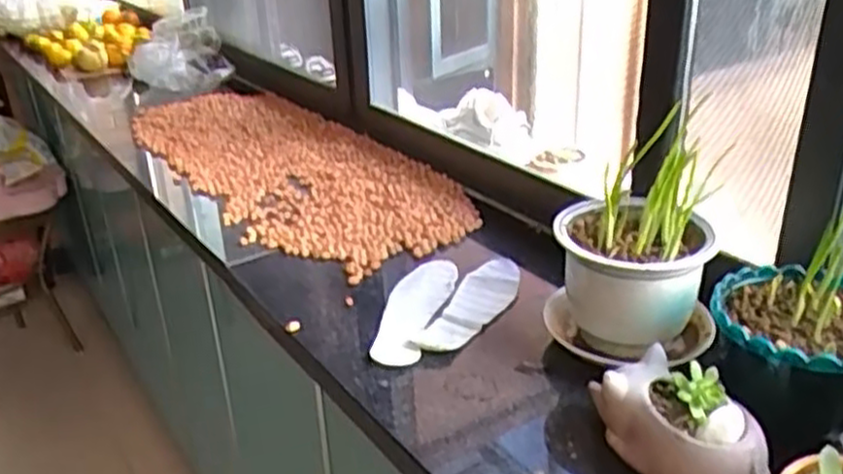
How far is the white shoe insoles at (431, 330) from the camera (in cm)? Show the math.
Endpoints: (381, 365), (504, 257)
True span ≈ 18.7 cm
Span in the image = √((504 - 381)² + (365 - 257)²) = 164 px
Focal length ≈ 770 px
Depth = focal length · true span / span in the image = 770 · 18.7 / 164 = 87.8 cm
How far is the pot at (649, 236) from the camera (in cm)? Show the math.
Endpoints: (566, 302), (733, 145)
True span ≈ 22.7 cm
Span in the image = √((733 - 566)² + (302 - 145)²) = 229 px
Depth = focal length · true span / span in the image = 770 · 22.7 / 229 = 76.3 cm
